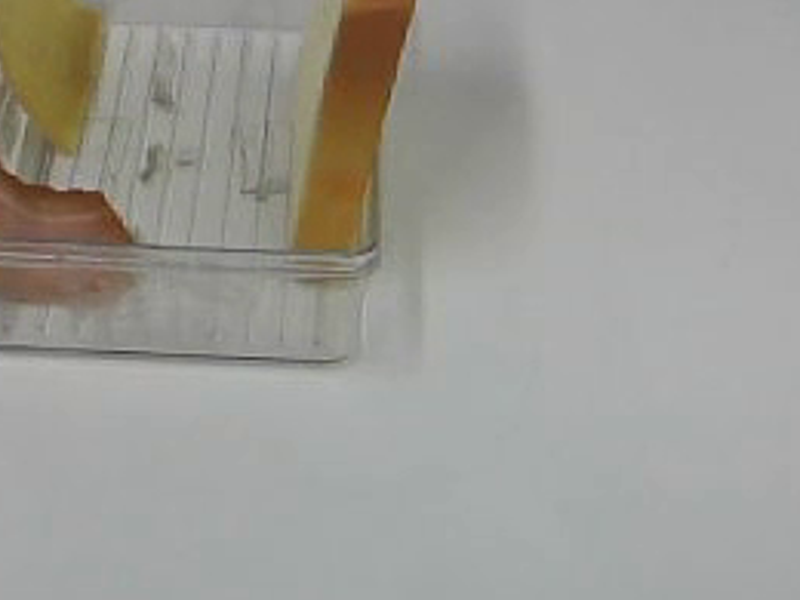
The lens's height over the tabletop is 35 centimeters.
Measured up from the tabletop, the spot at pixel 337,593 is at 0 centimeters.
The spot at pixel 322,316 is 2 centimeters above the tabletop.
